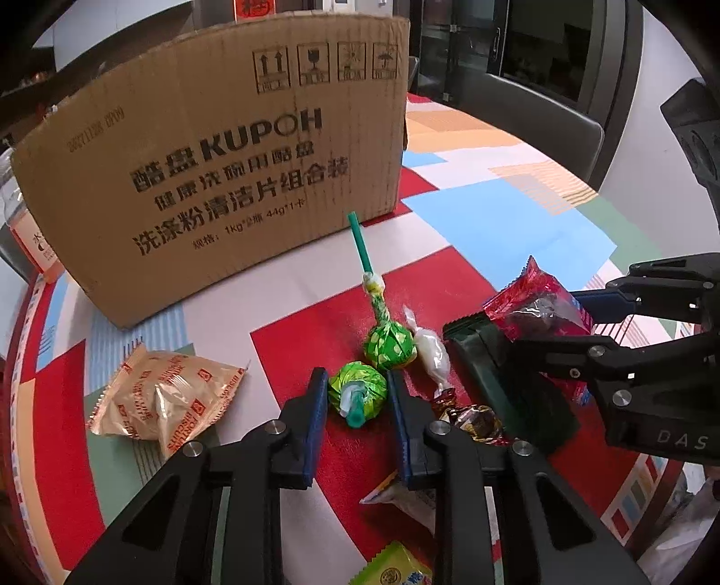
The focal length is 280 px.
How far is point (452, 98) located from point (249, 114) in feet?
5.948

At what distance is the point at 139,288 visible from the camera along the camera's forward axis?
0.131 meters

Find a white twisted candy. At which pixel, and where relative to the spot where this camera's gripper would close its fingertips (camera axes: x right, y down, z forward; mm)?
(432, 353), offset (36, -12, -6)

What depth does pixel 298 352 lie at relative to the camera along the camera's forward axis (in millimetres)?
144

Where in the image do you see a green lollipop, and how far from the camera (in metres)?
(358, 389), 0.106 metres

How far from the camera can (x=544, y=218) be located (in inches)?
8.87

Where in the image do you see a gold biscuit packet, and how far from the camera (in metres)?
[162,396], 0.089 metres

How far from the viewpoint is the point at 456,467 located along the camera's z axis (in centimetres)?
6.0

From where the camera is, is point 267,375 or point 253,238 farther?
point 253,238

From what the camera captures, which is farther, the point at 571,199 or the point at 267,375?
the point at 571,199

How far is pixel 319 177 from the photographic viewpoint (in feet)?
0.494

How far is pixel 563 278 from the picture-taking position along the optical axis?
0.177 m

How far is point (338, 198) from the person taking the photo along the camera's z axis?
171mm

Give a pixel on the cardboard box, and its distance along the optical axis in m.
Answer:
[216, 171], 0.115 m

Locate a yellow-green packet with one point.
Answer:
[396,569]

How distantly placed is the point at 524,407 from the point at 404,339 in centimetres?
7.2

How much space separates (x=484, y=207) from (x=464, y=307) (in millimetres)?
126

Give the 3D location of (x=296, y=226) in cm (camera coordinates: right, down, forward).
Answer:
(-3.9, -5.1, 17.0)

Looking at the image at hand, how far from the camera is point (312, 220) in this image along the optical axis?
173mm

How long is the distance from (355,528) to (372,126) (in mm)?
210

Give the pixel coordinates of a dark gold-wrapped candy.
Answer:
(473, 421)

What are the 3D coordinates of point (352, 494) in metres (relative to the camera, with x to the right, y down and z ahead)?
(-0.002, 0.084, 0.103)

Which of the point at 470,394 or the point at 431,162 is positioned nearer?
the point at 470,394
